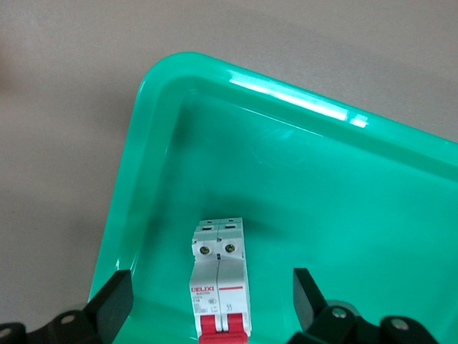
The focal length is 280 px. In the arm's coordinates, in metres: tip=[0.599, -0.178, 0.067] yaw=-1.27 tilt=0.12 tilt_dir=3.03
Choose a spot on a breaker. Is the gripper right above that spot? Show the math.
Breaker: pixel (218, 284)
Spot straight below the gripper: (216, 251)
Offset right in the image ~ 0.003 m
Offset up in the image ~ -0.010 m
Image right, in the arm's axes = (cos(yaw), sin(yaw)) = (cos(-1.27), sin(-1.27)) = (0.296, -0.955)
Image up, in the arm's axes = (-sin(yaw), cos(yaw)) = (0.955, 0.296)
Move = offset right * image right + offset up * image up = 0.003 * (0.296, -0.955) + (-0.010) * (0.955, 0.296) = (-0.009, -0.006) m
Goal = tip + move = (0.599, -0.178) + (-0.009, -0.006) = (0.590, -0.184) m
Length of the move = sqrt((-0.009)**2 + (-0.006)**2) = 0.011 m
Lined up (within 0.02 m)? 0.011 < 0.02, so yes
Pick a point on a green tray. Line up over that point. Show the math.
Green tray: pixel (342, 193)
Spot straight below the gripper: (216, 251)
Offset right in the image ~ 0.098 m
Offset up in the image ~ 0.029 m
Image right, in the arm's axes = (cos(yaw), sin(yaw)) = (cos(-1.27), sin(-1.27)) = (0.296, -0.955)
Image up, in the arm's axes = (-sin(yaw), cos(yaw)) = (0.955, 0.296)
Move = offset right * image right + offset up * image up = 0.098 * (0.296, -0.955) + 0.029 * (0.955, 0.296) = (0.057, -0.085) m
Goal = tip + move = (0.599, -0.178) + (0.057, -0.085) = (0.656, -0.263) m
Length of the move = sqrt(0.057**2 + (-0.085)**2) = 0.102 m
Lined up before moving (within 0.02 m)? 0.102 >= 0.02, so no
